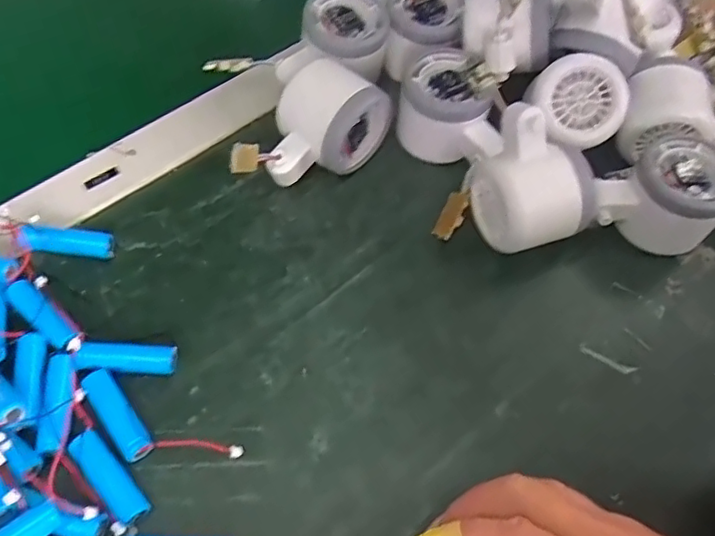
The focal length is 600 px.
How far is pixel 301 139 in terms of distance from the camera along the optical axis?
0.38m

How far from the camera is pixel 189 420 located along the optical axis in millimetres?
319

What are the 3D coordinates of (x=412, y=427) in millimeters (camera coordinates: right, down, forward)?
(29, 84, 320)

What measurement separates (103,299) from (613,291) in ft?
1.00

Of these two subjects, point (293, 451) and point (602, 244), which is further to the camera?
point (602, 244)

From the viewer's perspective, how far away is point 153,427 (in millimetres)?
317

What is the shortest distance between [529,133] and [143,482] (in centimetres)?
27.6

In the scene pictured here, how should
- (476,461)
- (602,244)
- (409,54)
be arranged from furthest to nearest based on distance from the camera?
(409,54) > (602,244) > (476,461)

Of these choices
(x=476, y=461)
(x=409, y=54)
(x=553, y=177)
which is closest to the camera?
(x=476, y=461)

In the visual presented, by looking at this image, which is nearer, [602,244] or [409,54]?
[602,244]

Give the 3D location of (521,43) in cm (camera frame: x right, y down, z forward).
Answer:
(10.5, -14.4, 38.7)

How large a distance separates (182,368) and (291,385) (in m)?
0.06

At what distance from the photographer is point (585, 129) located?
0.38 meters

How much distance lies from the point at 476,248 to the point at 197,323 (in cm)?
17.4

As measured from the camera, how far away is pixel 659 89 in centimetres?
37.8

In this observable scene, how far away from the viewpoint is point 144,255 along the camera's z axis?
1.211 ft

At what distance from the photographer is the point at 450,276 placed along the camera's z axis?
1.208 ft

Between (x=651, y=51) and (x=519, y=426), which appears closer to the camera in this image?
(x=519, y=426)

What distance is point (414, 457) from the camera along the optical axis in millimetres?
314

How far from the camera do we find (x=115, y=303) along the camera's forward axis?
1.148ft

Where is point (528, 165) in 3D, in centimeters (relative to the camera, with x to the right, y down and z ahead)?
(9.8, -5.8, 34.5)

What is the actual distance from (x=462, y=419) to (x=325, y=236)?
140 mm

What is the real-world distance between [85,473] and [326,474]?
0.12 metres
